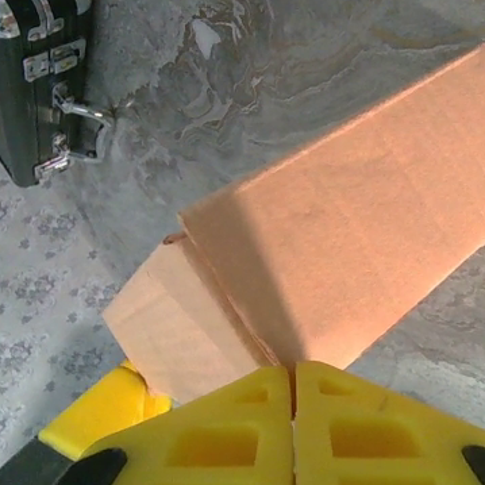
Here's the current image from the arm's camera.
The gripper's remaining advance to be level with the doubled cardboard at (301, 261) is 1.5 centimeters.
